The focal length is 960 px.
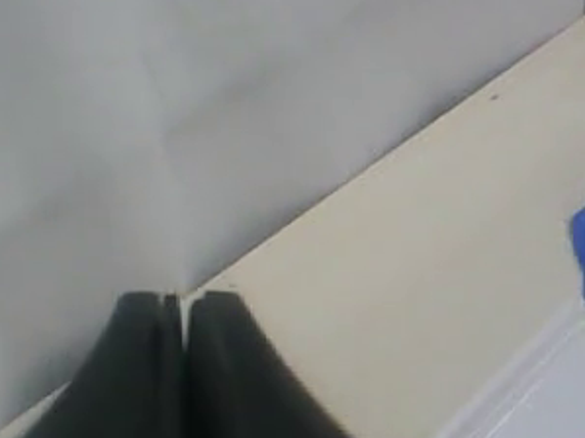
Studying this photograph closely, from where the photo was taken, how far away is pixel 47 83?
0.589 meters

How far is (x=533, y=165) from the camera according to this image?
75.7 centimetres

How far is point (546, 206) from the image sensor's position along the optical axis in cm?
71.2

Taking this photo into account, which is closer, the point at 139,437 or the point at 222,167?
the point at 139,437

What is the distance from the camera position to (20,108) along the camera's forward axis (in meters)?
0.583

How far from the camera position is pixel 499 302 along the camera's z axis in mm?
645

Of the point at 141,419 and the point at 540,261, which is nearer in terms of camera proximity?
the point at 141,419

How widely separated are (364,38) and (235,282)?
0.710ft

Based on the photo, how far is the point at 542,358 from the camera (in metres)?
0.592

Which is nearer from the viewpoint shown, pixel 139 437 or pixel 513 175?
pixel 139 437

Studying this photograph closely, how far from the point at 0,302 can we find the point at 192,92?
19.3 cm

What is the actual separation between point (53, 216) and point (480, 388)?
286mm

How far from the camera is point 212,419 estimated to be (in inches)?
3.44

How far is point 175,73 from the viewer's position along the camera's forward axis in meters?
0.653

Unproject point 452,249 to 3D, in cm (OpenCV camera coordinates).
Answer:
(11.2, 2.1, 69.9)

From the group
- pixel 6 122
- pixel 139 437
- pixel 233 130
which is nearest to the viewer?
pixel 139 437

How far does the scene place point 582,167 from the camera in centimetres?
74.1

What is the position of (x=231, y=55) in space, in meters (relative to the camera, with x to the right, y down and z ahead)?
(-0.043, -0.117, 0.680)

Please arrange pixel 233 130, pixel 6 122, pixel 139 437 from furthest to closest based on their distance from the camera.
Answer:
1. pixel 233 130
2. pixel 6 122
3. pixel 139 437

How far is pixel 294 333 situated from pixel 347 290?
0.051 m

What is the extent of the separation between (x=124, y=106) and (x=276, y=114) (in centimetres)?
13.5

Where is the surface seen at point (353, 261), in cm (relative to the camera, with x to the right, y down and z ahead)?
(4.4, 3.0, 71.3)
